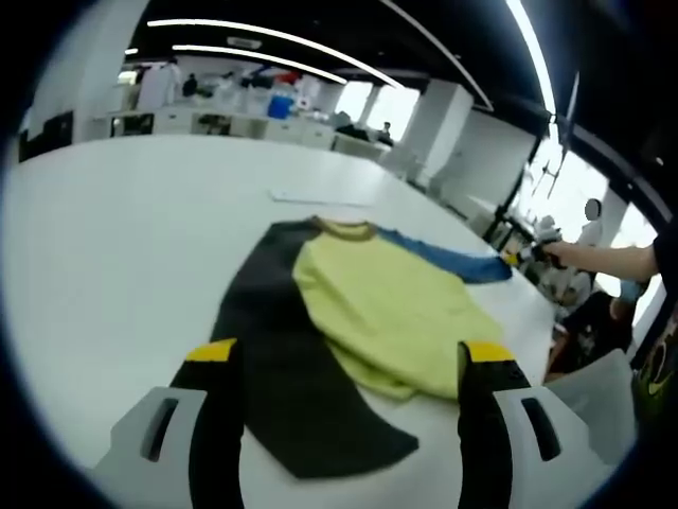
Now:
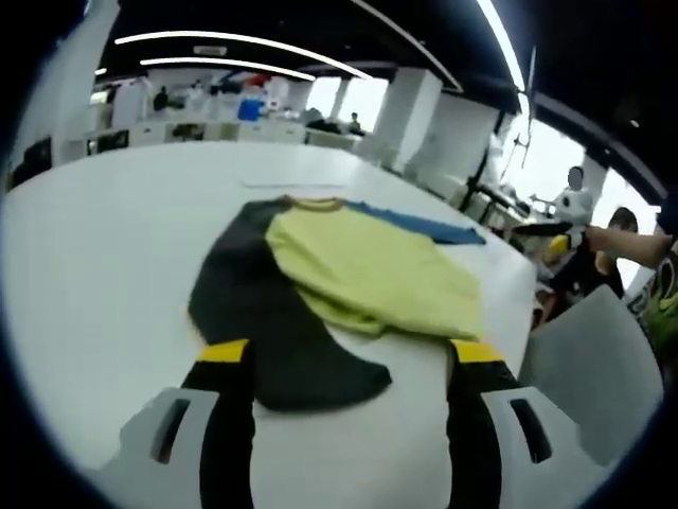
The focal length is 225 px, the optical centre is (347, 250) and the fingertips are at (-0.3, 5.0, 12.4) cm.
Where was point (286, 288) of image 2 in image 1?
[317, 342]
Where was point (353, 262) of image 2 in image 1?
[386, 309]
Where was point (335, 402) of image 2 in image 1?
[360, 470]
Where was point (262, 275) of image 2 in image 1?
[290, 323]
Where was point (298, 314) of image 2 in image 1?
[327, 369]
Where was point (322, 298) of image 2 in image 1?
[354, 356]
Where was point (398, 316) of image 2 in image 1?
[431, 383]
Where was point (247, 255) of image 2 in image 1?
[272, 292]
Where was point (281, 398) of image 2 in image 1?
[306, 465]
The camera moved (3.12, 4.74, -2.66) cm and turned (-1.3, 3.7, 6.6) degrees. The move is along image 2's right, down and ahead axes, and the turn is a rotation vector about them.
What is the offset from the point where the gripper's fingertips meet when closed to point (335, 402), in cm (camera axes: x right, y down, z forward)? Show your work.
Same point in image 1: (360, 470)
Lens distortion: too large to triangulate
Depth ≈ 14.1 cm
Right of the camera ≈ -0.9 cm
Down from the camera ≈ 11.4 cm
From the fingertips = (right, down, depth) − fingertips = (-0.9, 11.4, 14.1) − (-0.3, 5.0, 12.4) = (-0.6, 6.4, 1.7) cm
Between the fingers? no
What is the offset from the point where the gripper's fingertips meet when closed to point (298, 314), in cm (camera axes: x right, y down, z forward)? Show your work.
Same point in image 1: (327, 369)
Lens distortion: too large to triangulate
Depth ≈ 20.7 cm
Right of the camera ≈ -4.8 cm
Down from the camera ≈ 6.1 cm
From the fingertips = (right, down, depth) − fingertips = (-4.8, 6.1, 20.7) − (-0.3, 5.0, 12.4) = (-4.5, 1.1, 8.3) cm
Between the fingers? no
